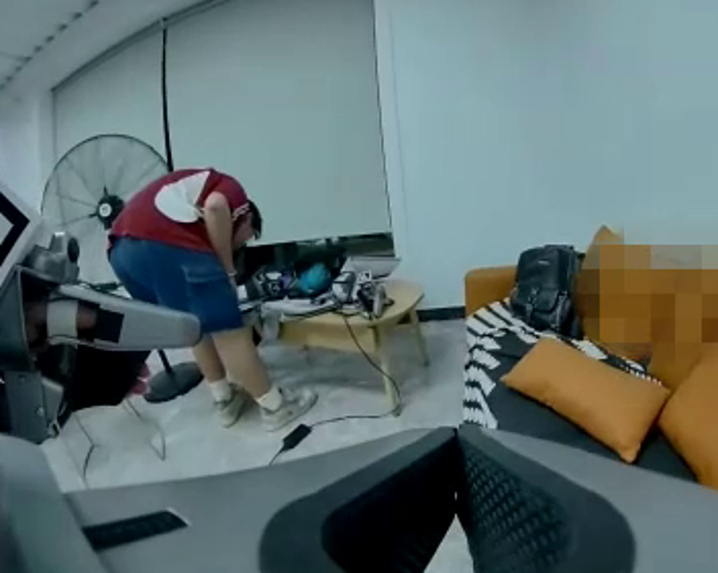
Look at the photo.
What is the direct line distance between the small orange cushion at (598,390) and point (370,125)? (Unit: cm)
190.9 centimeters
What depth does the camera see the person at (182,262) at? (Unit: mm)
1244 millimeters
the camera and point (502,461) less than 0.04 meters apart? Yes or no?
No
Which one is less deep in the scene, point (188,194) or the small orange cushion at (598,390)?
The small orange cushion at (598,390)
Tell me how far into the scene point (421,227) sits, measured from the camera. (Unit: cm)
183.2 centimeters
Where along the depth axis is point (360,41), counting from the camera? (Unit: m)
1.719 meters
